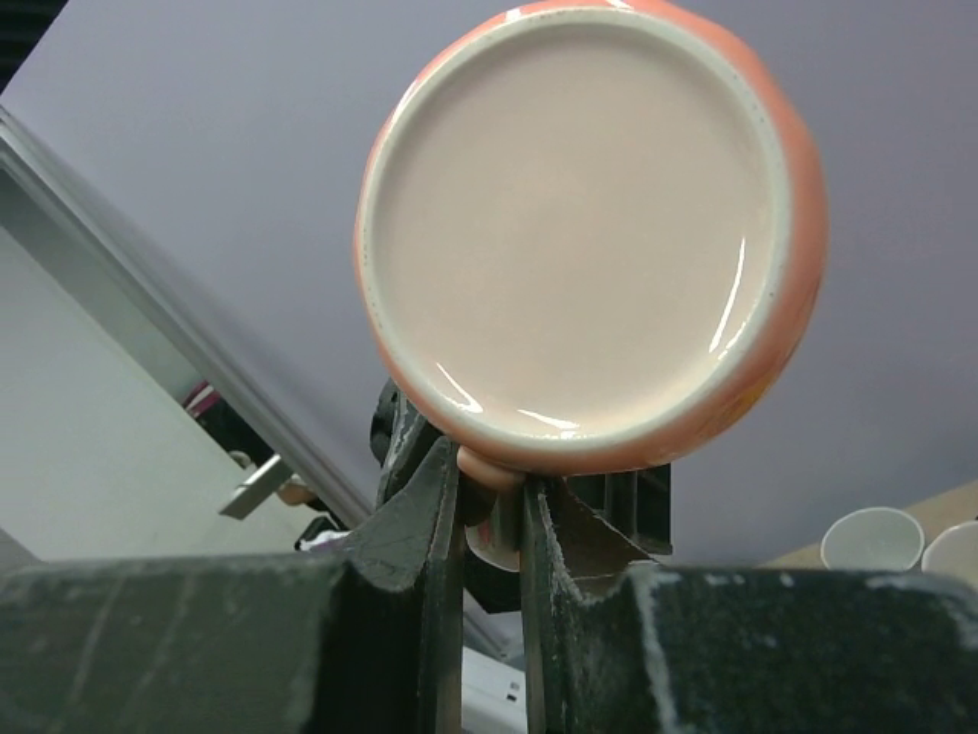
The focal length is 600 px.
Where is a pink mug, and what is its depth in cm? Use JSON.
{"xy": [592, 236], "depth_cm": 9.4}
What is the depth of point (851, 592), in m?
0.033
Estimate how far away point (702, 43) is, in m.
0.085
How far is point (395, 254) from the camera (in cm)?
10.3
